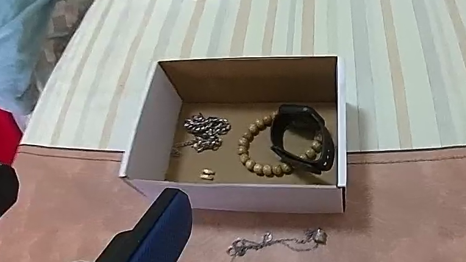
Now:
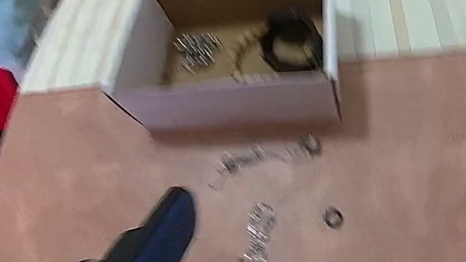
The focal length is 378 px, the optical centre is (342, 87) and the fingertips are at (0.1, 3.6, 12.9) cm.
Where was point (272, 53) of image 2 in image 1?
[282, 144]
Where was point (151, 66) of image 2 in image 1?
[161, 145]
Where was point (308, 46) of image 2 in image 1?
[317, 143]
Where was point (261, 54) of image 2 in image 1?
[271, 144]
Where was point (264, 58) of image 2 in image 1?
[273, 149]
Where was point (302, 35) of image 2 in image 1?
[311, 130]
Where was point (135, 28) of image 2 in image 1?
[145, 108]
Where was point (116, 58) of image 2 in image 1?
[127, 137]
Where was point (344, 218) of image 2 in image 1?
out of view
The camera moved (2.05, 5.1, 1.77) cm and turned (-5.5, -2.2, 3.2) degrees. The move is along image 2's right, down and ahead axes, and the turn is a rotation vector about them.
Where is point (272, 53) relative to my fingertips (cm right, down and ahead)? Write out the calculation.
Match in image 1: (282, 144)
Lens distortion: small
With the camera's turn undone = (282, 144) rotated by (5.5, 2.2, -3.2) degrees = (300, 110)
Parallax in y = 110 - 53 = 57 px
Pixels from centre = 110 - 87 = 23 px
Depth = (focal length × move down - pixels from centre × move ahead) / parallax = (378 × 5.1 - 23 × 1.77) / 57 = (1927.8 - 40.71) / 57 = 1887.09 / 57 = 33.1 cm
Right of the camera = (x - centre x) × depth / focal length = (272 - 342) × 33.1 / 378 = -6.1 cm
Down from the camera = (y - centre y) × depth / focal length = (53 - 87) × 33.1 / 378 = -3.0 cm
Offset = (right, down, depth) - fingertips = (-6.1, -3.0, 33.1) - (0.1, 3.6, 12.9) = (-6.2, -6.6, 20.2) cm
Would closing now pinch that exact spot? no
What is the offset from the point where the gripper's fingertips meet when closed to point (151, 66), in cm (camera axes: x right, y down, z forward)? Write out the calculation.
Match in image 1: (161, 145)
Lens distortion: too large to triangulate
Estimated depth ≈ 32.1 cm
Right of the camera ≈ -17.8 cm
Down from the camera ≈ -1.9 cm
Offset = (right, down, depth) - fingertips = (-17.8, -1.9, 32.1) - (0.1, 3.6, 12.9) = (-17.9, -5.5, 19.2) cm
Would closing now pinch that exact spot? no
